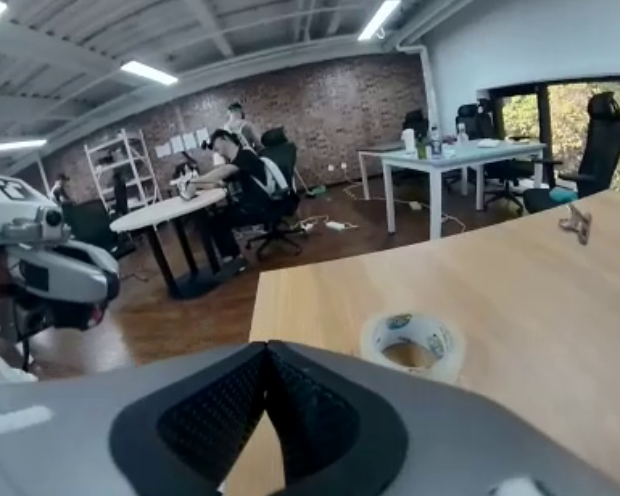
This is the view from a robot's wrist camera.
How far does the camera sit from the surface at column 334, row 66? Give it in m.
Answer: Roughly 3.41 m from the viewpoint.
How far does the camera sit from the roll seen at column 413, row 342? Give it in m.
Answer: Roughly 0.29 m from the viewpoint.
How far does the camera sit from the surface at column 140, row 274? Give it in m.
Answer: Roughly 2.28 m from the viewpoint.
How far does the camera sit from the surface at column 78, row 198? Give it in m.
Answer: Roughly 3.78 m from the viewpoint.
